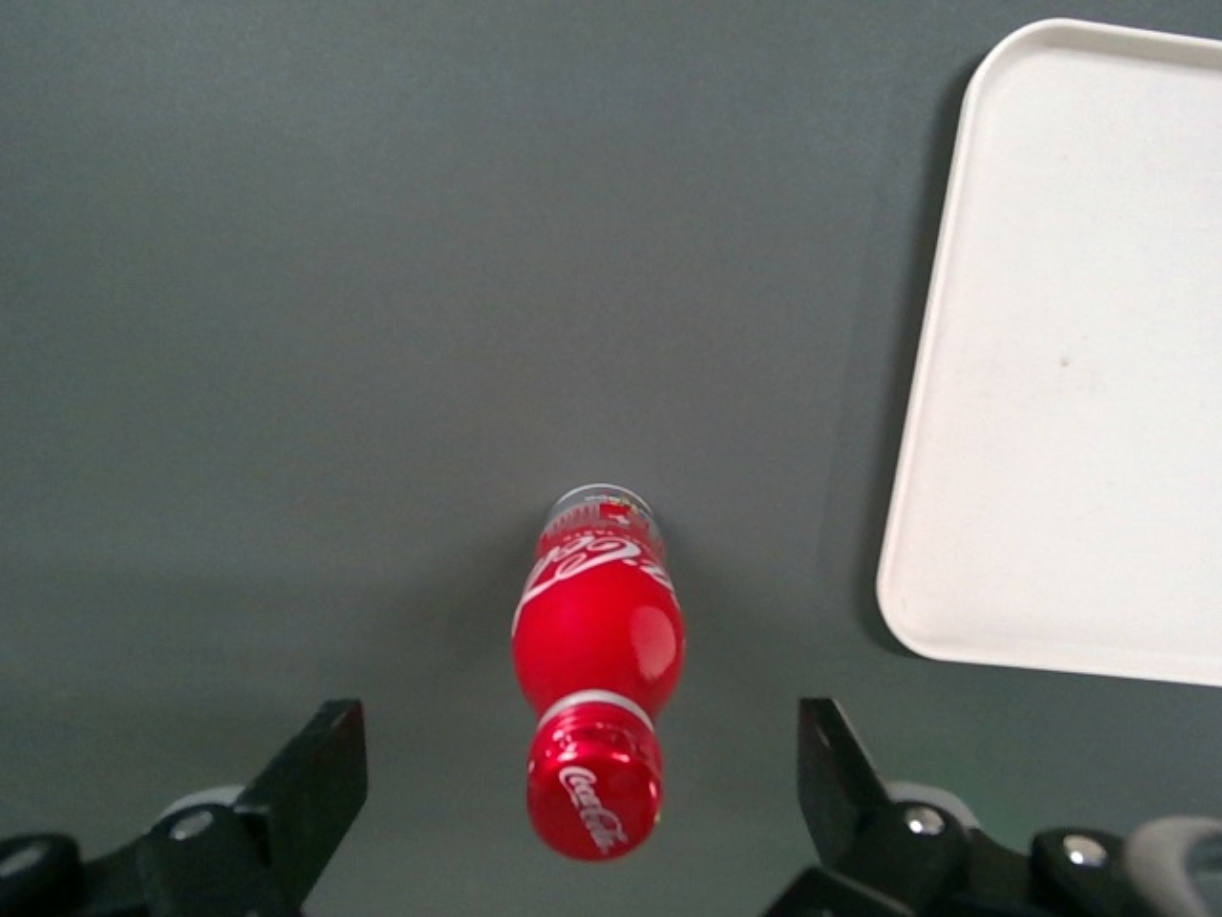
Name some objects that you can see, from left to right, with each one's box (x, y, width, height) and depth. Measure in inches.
red Coca-Cola bottle: [512, 485, 172, 375], 7.5 in
white plastic tray: [878, 19, 344, 667], 13.0 in

